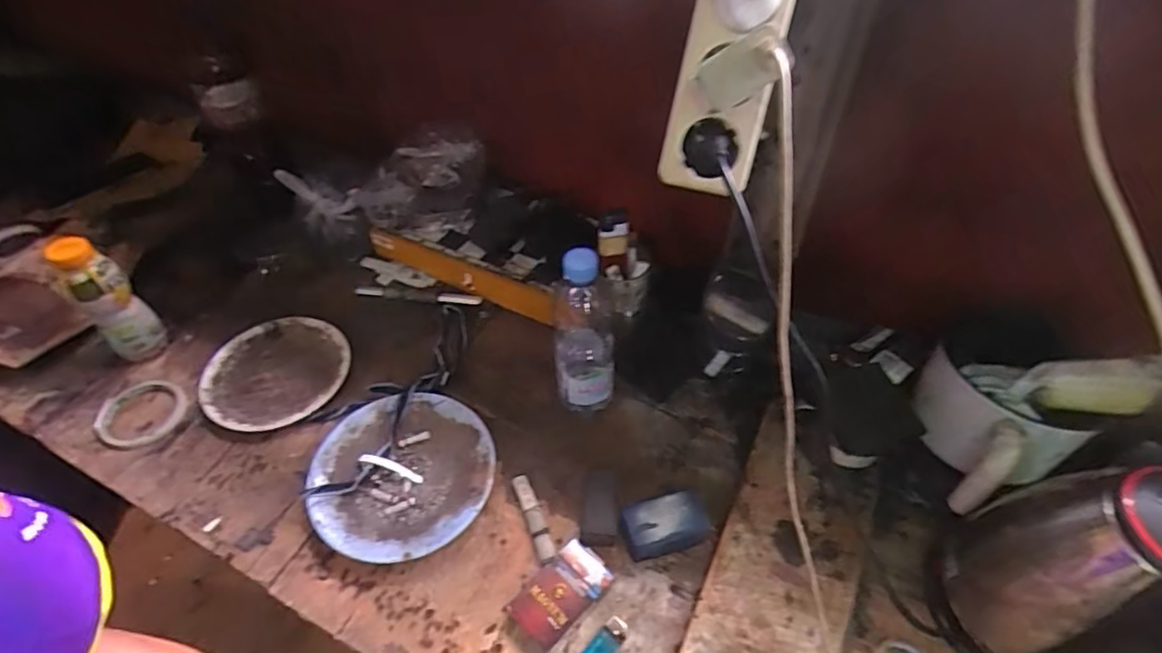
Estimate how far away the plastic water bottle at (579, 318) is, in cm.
63.4
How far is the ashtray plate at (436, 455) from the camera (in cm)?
64.6
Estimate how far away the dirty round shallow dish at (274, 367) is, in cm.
73.9
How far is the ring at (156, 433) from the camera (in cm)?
70.2
